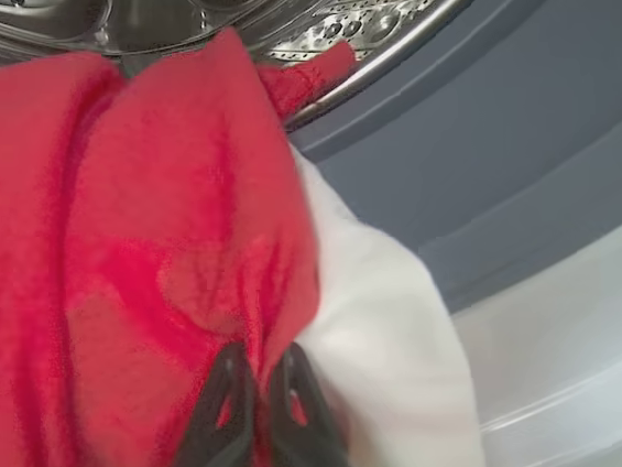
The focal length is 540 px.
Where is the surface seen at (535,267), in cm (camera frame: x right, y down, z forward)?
(4.7, 0.7, 11.8)

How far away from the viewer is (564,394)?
0.534ft

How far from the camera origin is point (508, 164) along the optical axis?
10.9 centimetres

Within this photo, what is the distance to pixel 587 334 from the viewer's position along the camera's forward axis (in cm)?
14.8

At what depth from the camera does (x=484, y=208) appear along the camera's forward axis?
107mm

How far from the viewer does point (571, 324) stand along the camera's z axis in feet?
0.474

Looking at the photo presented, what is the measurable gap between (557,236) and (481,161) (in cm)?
2.1

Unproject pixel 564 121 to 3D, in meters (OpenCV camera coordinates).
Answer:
(0.046, -0.020, 0.104)

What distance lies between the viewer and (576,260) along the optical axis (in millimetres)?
126

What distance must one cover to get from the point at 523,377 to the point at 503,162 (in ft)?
0.252

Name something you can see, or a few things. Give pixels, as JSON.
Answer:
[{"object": "grey ring", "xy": [546, 106]}]

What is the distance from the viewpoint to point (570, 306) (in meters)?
0.139

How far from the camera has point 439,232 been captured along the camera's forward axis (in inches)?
4.32
